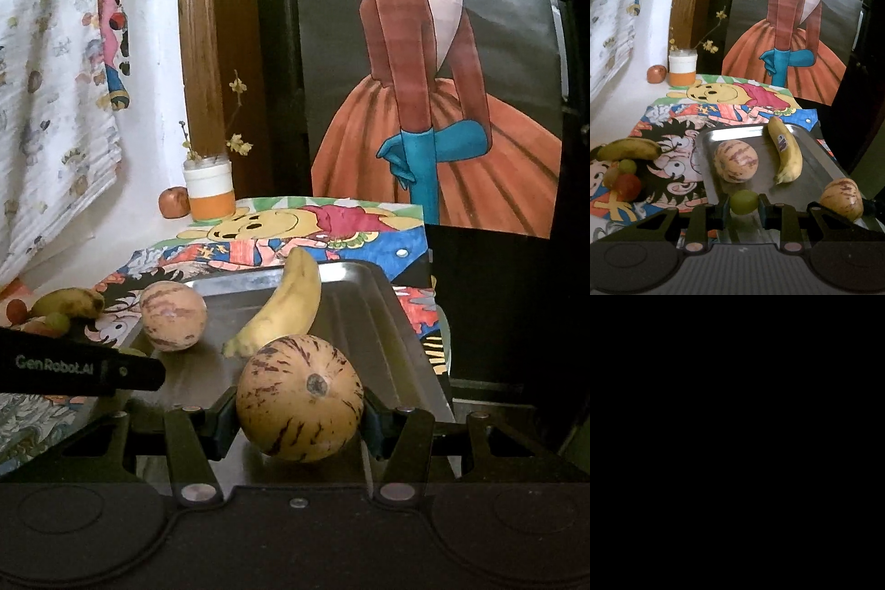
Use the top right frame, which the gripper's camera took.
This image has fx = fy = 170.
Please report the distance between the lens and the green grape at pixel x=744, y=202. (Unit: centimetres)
Around 14.0 centimetres.
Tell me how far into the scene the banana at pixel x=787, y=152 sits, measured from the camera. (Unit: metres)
It's 0.225 metres away.
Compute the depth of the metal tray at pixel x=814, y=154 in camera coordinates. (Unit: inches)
Its depth is about 10.7 inches.
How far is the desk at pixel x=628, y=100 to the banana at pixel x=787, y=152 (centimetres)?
Approximately 40.0 centimetres.
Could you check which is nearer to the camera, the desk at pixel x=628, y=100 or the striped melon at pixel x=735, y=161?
The striped melon is nearer.
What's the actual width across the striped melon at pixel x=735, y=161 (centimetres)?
Best guess: 5.2 centimetres.
